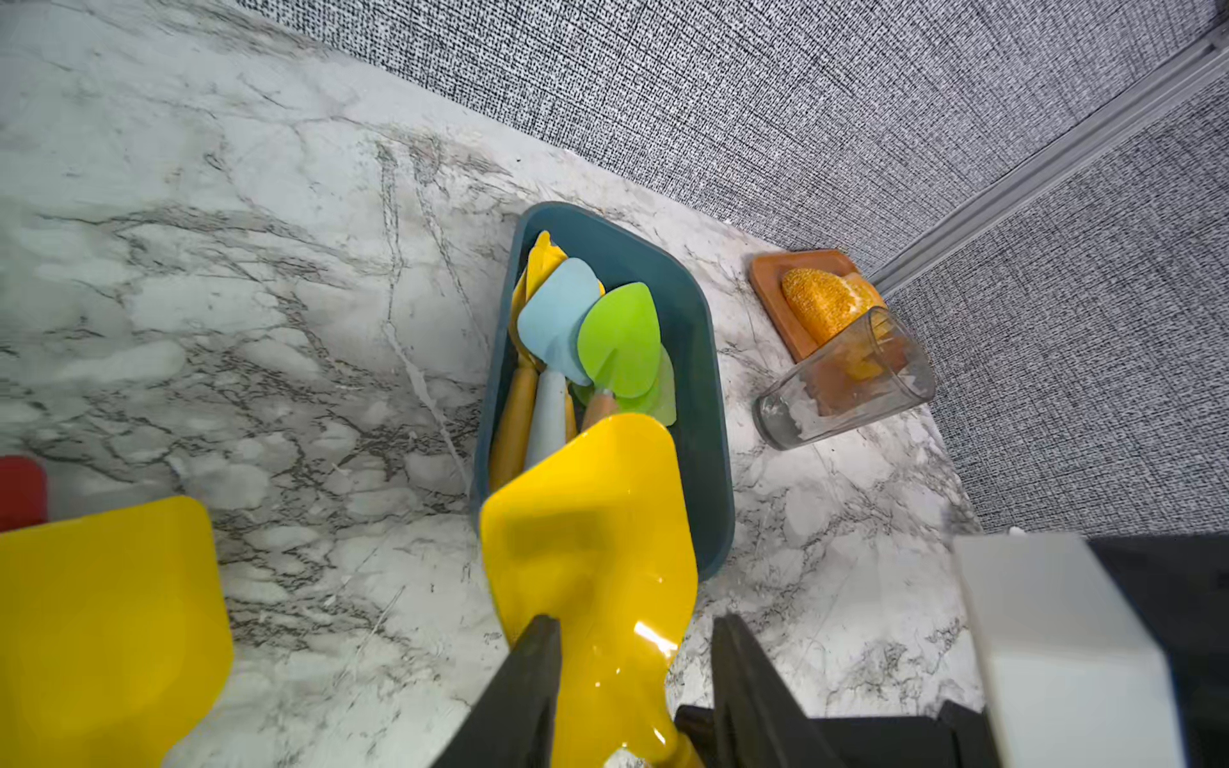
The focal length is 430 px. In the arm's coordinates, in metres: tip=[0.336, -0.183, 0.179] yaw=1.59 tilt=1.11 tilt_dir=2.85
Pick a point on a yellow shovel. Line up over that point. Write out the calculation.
Yellow shovel: pixel (586, 534)
Going straight down, the gripper lands at: (452, 657)
Error right in the picture ≈ 0.000 m
Error up in the picture ≈ 0.026 m
Picture right, in the arm's axes = (cos(yaw), sin(yaw)) = (cos(1.59), sin(1.59)) = (-0.019, 1.000)
Picture up, in the arm's axes = (-sin(yaw), cos(yaw)) = (-1.000, -0.019)
Move = error right * picture right + error up * picture up = 0.000 * (-0.019, 1.000) + 0.026 * (-1.000, -0.019) = (-0.026, 0.000) m
Goal = tip + move = (0.336, -0.183) + (-0.026, 0.000) = (0.310, -0.183) m
Distance to move = sqrt((-0.026)^2 + 0.000^2) = 0.026 m
Lined up before moving (within 0.02 m)? 0.026 >= 0.02, so no
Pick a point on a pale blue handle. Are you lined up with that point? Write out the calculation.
Pale blue handle: pixel (548, 430)
Going straight down, the gripper lands at: (452, 657)
Error right in the picture ≈ 0.024 m
Error up in the picture ≈ 0.108 m
Picture right, in the arm's axes = (cos(yaw), sin(yaw)) = (cos(1.59), sin(1.59)) = (-0.019, 1.000)
Picture up, in the arm's axes = (-sin(yaw), cos(yaw)) = (-1.000, -0.019)
Move = error right * picture right + error up * picture up = 0.024 * (-0.019, 1.000) + 0.108 * (-1.000, -0.019) = (-0.108, 0.022) m
Goal = tip + move = (0.336, -0.183) + (-0.108, 0.022) = (0.228, -0.161) m
Distance to move = sqrt((-0.108)^2 + 0.022^2) = 0.110 m
Lined up (within 0.02 m)? 0.110 >= 0.02, so no
